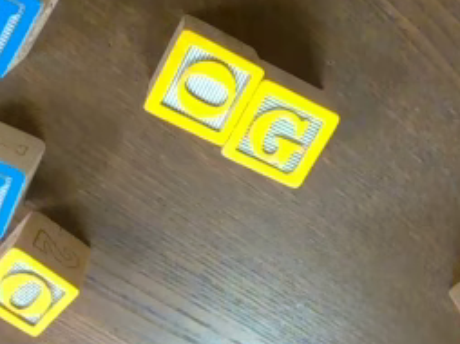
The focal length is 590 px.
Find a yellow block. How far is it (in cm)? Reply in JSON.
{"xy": [283, 131], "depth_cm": 20.0}
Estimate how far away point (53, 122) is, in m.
0.227
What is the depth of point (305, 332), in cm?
27.1
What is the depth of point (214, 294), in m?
0.261
